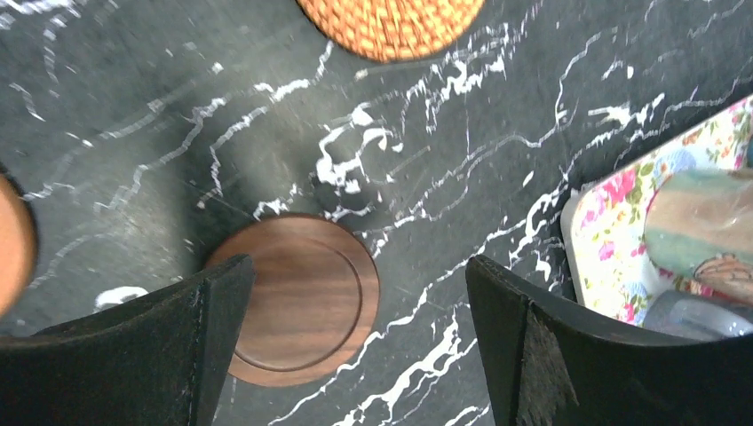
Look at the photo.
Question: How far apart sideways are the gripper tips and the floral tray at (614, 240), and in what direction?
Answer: 16.9 centimetres to the right.

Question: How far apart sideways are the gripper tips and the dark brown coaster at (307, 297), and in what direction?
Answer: 2.6 centimetres to the left.

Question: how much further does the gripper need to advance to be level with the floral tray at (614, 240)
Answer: About 6.9 centimetres.

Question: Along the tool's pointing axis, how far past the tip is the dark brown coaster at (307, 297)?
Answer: About 0.9 centimetres.

